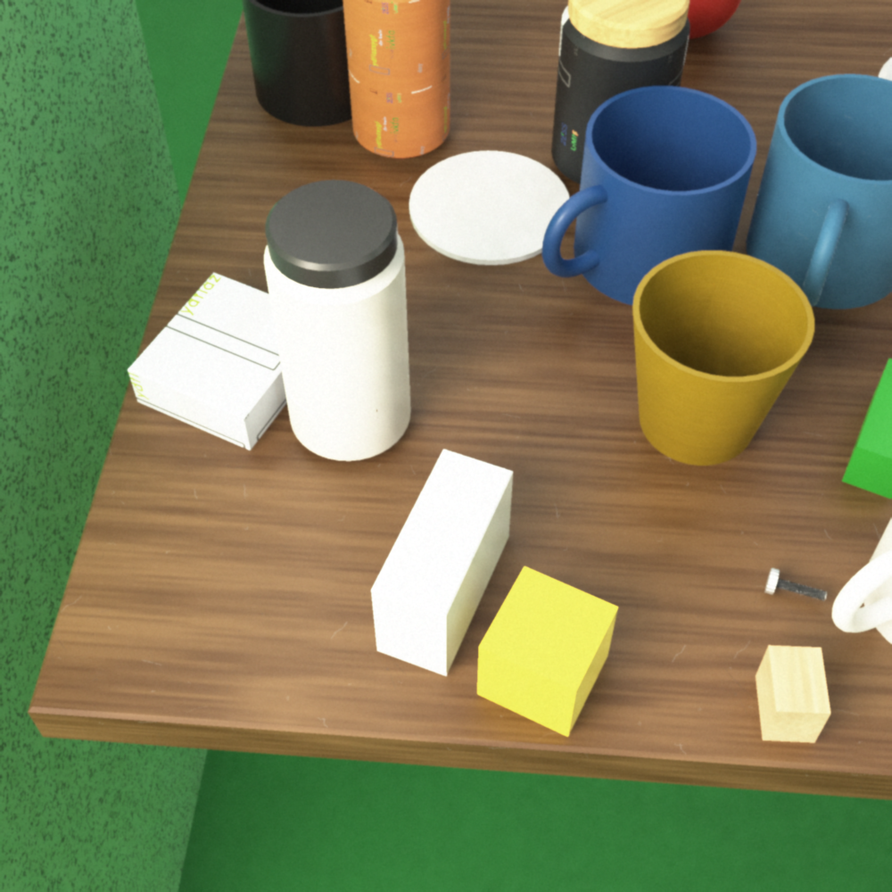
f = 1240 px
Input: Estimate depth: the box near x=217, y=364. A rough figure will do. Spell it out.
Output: Sixty-four centimetres
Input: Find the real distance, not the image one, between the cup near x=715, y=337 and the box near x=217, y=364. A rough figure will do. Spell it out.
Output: Twenty-six centimetres
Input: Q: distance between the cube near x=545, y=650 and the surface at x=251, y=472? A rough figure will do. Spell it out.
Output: Nineteen centimetres
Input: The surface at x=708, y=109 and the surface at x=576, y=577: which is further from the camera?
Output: The surface at x=708, y=109
